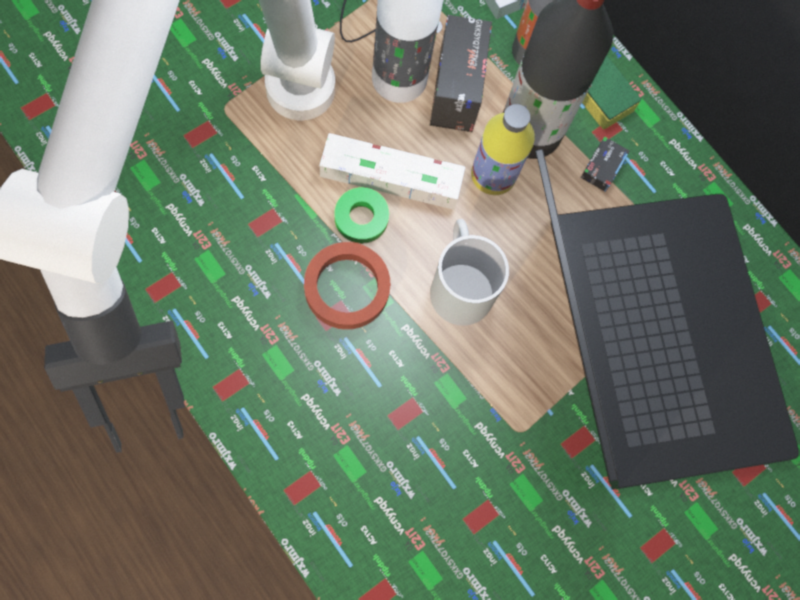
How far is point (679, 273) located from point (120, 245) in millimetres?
741

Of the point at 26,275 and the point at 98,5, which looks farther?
the point at 26,275

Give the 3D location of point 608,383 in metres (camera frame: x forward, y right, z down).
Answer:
(1.127, 0.257, 0.103)

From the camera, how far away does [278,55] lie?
3.598ft

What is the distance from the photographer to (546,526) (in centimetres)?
108.6

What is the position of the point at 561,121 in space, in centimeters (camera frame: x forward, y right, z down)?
(112.6, 19.9, -22.0)

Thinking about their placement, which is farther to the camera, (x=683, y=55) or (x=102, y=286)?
(x=683, y=55)

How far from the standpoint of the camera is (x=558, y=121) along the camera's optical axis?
112.4 centimetres

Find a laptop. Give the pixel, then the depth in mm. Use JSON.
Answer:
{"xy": [670, 339], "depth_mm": 1149}

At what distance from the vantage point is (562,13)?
97.3 cm

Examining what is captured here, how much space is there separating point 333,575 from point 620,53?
800 millimetres

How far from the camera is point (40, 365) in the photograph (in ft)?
5.680

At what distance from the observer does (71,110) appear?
25.00 inches

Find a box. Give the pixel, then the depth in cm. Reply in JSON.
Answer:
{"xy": [605, 164], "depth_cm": 120.3}

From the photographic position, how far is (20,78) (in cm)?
120.6

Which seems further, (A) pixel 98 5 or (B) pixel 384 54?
(B) pixel 384 54

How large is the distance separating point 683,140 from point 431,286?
41.7 cm

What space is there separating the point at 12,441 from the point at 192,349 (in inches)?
29.92

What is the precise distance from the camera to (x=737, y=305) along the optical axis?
116.9 cm
